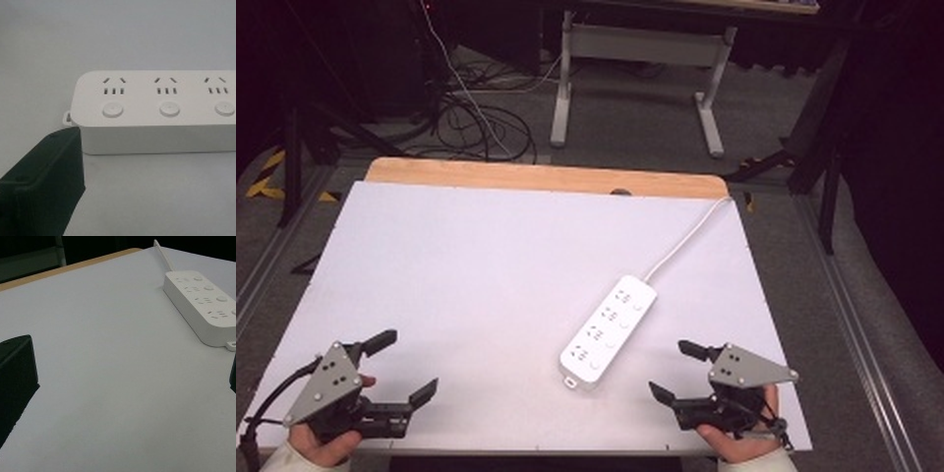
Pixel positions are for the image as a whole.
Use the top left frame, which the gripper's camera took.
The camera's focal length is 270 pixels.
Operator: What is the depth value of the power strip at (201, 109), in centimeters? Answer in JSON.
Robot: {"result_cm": 19.6}
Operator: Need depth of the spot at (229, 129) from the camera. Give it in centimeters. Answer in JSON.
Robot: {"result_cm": 18.7}
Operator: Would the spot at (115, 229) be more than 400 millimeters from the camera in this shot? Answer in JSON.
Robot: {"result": false}
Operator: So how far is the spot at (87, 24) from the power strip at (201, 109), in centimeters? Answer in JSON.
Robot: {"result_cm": 22.8}
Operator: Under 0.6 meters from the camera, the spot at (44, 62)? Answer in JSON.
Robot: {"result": true}
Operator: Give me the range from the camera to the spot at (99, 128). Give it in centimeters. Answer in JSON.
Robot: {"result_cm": 19.0}
